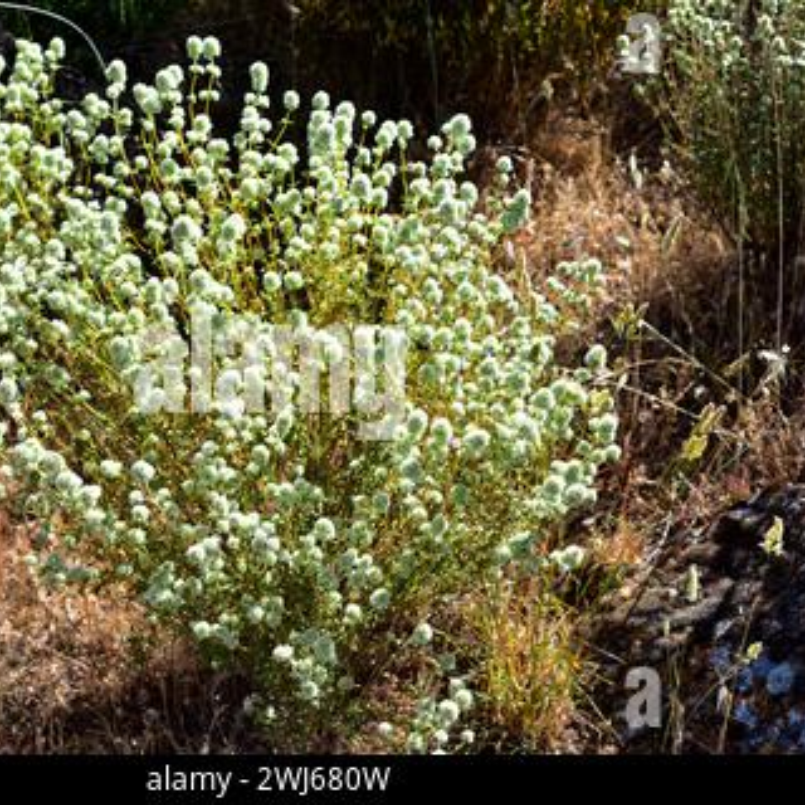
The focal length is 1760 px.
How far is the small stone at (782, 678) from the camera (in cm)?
320.9
